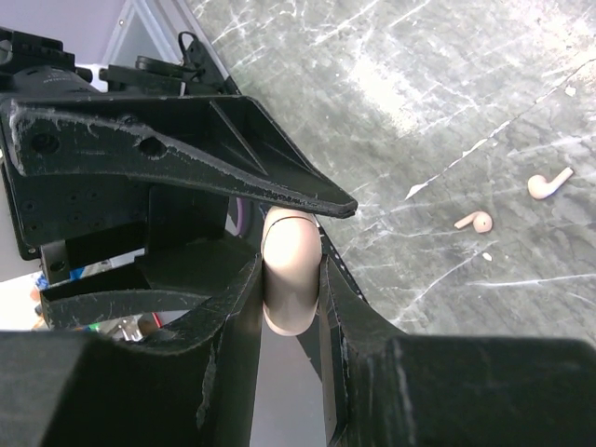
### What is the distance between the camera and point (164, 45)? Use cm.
Depth: 55.9 cm.

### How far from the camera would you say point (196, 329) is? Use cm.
7.8 cm.

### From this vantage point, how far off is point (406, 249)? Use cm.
The camera is 36.6 cm from point (406, 249).

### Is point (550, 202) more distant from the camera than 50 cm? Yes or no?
No

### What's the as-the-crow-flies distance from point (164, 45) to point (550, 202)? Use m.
Looks like 0.555 m.

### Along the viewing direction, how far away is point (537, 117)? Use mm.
285 mm from the camera.

